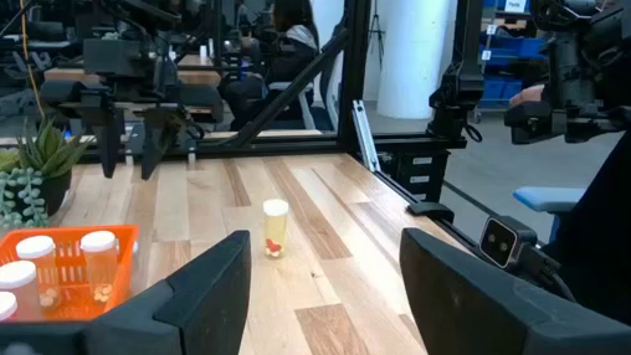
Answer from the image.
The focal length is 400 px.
If the camera pans left, does the basket located at (80, 308) leave the frame earlier or later than whatever is at the centre right now?
later
If you push the basket located at (80, 308) toward the centre of the photo, on which side of it are you, right or left?
left
